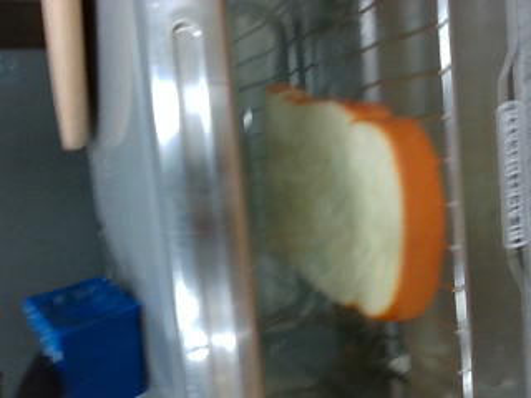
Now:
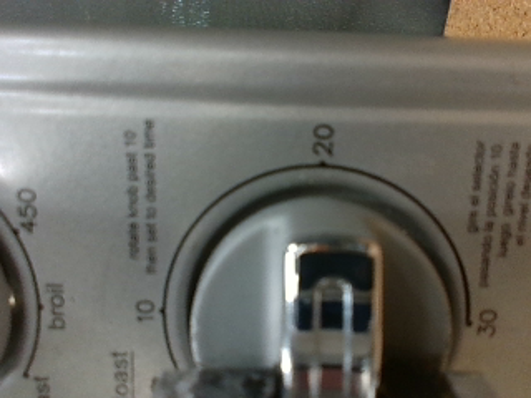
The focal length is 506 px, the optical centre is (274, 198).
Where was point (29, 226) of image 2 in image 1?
out of view
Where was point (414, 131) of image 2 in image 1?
out of view
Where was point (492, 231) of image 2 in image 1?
out of view
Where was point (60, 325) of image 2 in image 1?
out of view
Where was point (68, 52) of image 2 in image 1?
out of view
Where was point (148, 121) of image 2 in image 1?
out of view
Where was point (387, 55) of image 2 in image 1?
out of view
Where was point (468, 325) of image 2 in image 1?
out of view
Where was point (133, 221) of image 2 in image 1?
out of view
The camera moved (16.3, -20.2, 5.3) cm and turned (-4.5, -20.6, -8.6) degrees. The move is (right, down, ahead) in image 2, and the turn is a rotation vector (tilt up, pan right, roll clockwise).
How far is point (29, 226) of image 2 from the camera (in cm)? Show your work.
Match in image 1: out of view, so can't triangulate
Depth: about 7.1 cm
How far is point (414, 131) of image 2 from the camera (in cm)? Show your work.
Match in image 1: out of view, so can't triangulate
Depth: about 6.7 cm
